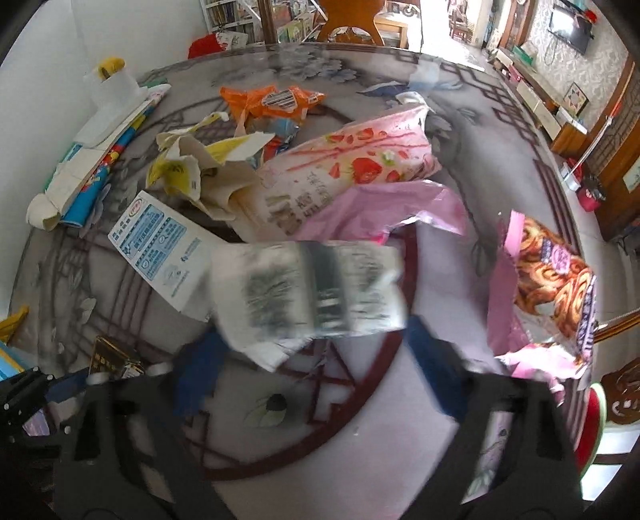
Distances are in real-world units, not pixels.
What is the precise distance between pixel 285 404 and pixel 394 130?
206 mm

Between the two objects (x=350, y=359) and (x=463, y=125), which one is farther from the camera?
(x=463, y=125)

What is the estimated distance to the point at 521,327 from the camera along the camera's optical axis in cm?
8.0

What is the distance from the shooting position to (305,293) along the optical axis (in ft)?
0.326

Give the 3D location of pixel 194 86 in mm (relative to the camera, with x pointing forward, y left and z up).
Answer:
(316, 215, 286)

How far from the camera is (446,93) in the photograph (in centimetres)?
26.8

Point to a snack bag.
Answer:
(556, 275)

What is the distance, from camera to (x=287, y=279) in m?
0.102

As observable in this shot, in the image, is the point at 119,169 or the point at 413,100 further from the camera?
the point at 119,169

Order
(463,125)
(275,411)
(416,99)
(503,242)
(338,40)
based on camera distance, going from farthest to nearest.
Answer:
(338,40) > (463,125) > (416,99) > (275,411) > (503,242)

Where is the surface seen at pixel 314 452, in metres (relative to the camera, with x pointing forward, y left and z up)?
(0.116, 0.002, -0.126)

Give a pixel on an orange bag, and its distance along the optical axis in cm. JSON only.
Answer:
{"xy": [276, 102], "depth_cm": 16.9}

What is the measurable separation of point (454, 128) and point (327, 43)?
13.15 inches

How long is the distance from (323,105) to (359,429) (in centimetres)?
30.9

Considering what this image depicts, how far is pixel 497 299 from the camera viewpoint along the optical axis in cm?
10.3

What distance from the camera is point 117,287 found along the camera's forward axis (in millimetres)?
169

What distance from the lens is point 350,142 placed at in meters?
0.158

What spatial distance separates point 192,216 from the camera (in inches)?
7.58

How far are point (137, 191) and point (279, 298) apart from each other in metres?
0.236
